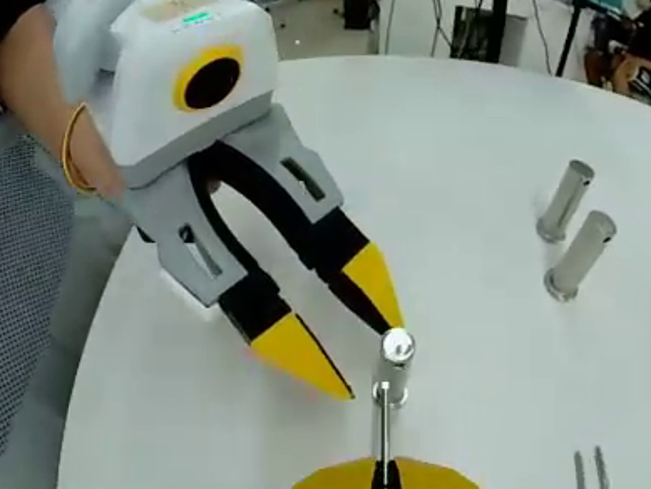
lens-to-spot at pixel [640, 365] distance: 15.3 cm
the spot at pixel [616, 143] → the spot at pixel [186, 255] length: 47.4 cm
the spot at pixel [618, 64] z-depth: 119.8 cm
